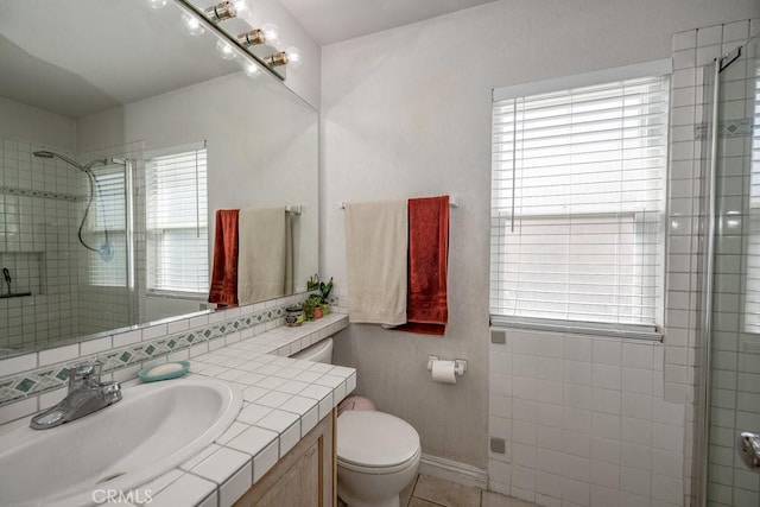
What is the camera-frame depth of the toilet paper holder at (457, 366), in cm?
159.1
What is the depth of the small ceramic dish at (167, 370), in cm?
93.1
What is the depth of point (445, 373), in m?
1.566
